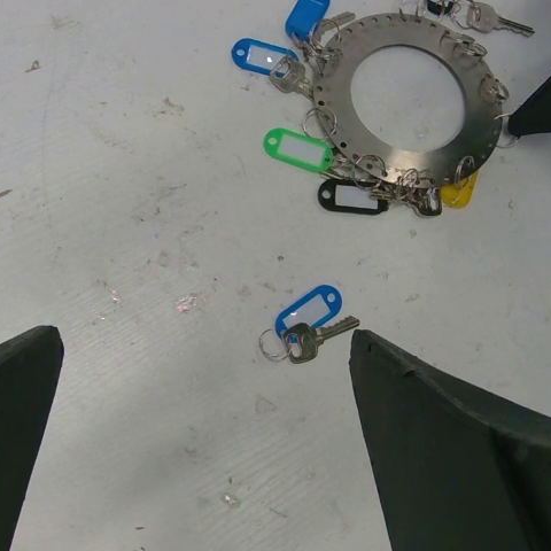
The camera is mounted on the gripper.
If the photo is revealed on screen with an upward wipe, which of the blue-tagged key located at (255, 54) or the green tag located at (293, 148) shows up first? The green tag
Which side of the gripper, right or left, faces toward the green tag located at (293, 148) in the camera image? Right
With the camera looking straight north, which compass direction, west or east, leads from the silver key located at (486, 22) toward the blue-tagged key located at (255, 54)? West
Splitting the photo down the middle, which half would be wrong to throw away if the silver key located at (486, 22) is needed, left or right? Right
Going by the picture, should the yellow tag located at (455, 194) be shifted right or left to make it more off-centre? Right
